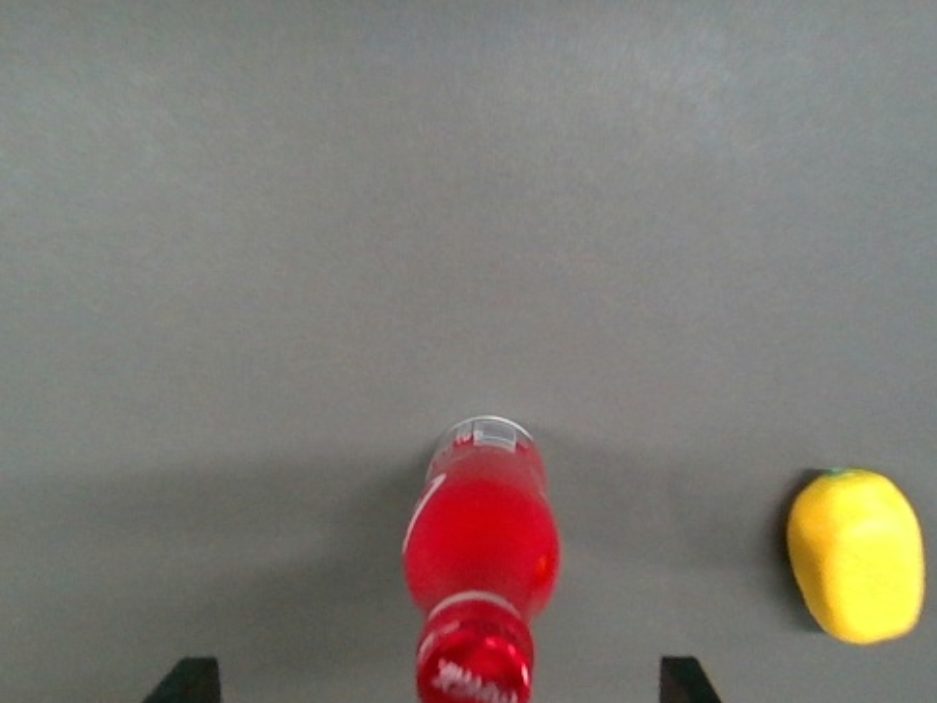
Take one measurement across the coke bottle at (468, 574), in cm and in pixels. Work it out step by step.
Actual size ≈ 4.3 cm
Edge pixels: (406, 574), (557, 574)
Size in the image = 557 − 406 = 151 px
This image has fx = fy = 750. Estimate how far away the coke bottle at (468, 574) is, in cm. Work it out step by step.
Depth = focal length × actual size ÷ size in the image = 750 × 4.3 ÷ 151 = 21.4 cm
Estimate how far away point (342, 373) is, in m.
0.335
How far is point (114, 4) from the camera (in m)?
0.309
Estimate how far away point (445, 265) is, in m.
0.326
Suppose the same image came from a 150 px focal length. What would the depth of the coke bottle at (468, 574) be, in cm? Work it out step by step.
Depth = focal length × actual size ÷ size in the image = 150 × 4.3 ÷ 151 = 4.3 cm
